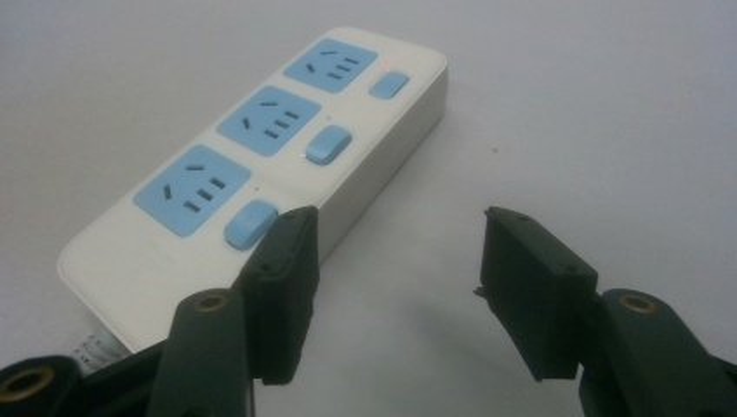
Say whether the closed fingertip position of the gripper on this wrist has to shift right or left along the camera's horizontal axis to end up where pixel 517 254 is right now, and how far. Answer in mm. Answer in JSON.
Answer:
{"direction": "right", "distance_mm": 23}

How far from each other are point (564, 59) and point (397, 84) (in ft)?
0.353

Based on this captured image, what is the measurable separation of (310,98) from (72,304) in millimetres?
130

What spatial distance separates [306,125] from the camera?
153mm

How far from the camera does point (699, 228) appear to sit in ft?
0.464

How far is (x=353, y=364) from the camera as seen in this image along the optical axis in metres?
0.128

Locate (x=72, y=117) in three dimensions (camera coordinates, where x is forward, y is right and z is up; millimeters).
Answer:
(226, -178, 56)

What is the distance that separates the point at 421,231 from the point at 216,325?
105 mm

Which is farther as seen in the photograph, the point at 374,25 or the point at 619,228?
the point at 374,25

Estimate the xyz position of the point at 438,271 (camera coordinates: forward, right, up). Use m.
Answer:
(0.143, 0.027, -0.024)

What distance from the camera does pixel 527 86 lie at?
19.6 centimetres

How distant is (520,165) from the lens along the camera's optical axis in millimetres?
167

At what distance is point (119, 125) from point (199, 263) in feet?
0.475

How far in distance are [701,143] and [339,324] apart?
0.173 metres

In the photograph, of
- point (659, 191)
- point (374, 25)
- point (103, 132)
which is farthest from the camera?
point (374, 25)

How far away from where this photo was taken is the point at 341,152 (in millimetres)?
143

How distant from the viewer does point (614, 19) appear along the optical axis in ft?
0.724

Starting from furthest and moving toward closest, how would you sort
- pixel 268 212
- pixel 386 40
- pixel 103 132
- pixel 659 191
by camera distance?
pixel 103 132 > pixel 386 40 > pixel 659 191 > pixel 268 212

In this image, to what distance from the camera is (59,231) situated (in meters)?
0.175

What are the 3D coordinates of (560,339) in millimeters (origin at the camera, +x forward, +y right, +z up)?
(71, 37, -25)

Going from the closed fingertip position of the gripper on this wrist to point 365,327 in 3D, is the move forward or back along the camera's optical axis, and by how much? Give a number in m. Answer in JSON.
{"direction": "forward", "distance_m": 0.022}

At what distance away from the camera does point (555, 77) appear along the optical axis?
198mm

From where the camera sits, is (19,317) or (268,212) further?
(19,317)

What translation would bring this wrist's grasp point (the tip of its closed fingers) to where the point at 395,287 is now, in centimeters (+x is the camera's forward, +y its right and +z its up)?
(3.0, 0.2, -2.1)

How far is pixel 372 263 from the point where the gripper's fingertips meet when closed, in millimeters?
39

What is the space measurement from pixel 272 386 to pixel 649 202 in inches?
6.29

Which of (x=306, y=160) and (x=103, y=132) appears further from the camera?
(x=103, y=132)
